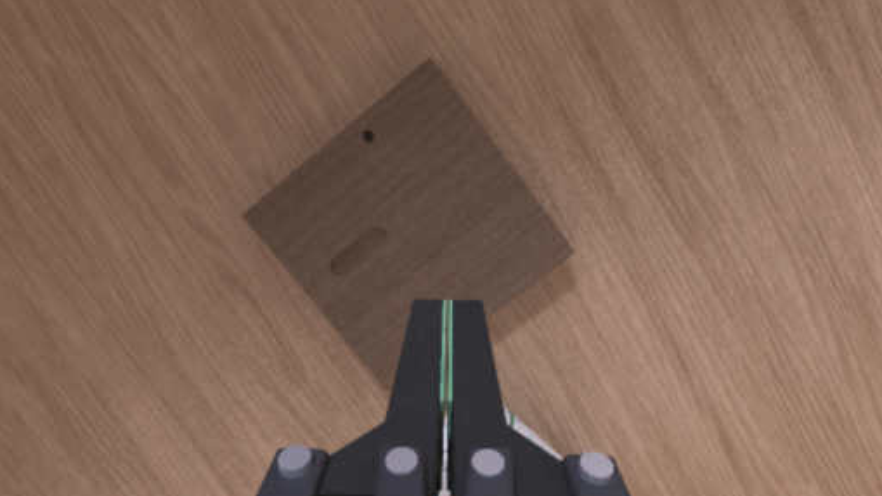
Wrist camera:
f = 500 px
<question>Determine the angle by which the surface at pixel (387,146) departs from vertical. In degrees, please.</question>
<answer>90</answer>
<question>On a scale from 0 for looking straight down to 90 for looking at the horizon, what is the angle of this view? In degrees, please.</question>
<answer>7</answer>
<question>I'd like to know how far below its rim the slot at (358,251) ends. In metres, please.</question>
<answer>0.004</answer>
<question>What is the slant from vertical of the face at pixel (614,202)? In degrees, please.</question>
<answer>90</answer>
